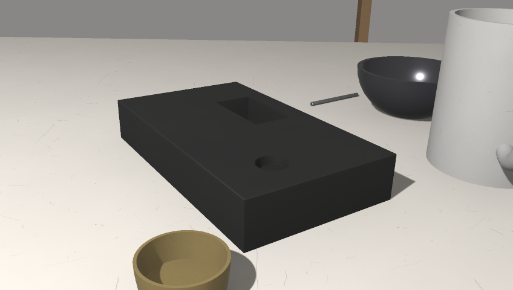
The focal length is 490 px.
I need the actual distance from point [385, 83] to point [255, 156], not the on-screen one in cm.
16 centimeters
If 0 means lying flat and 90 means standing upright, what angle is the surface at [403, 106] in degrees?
55 degrees
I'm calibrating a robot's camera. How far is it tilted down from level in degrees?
23 degrees
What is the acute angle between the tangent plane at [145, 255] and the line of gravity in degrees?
5 degrees
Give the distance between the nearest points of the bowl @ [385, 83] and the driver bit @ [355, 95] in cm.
2 centimeters
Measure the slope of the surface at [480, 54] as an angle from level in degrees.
90 degrees
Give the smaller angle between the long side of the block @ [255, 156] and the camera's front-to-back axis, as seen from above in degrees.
34 degrees
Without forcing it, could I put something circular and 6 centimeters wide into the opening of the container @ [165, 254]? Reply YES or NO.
NO
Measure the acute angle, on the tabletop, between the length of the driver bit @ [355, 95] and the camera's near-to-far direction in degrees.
55 degrees
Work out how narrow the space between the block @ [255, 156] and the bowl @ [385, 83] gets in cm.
9 centimeters
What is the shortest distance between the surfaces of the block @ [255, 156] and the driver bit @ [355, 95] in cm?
7 centimeters
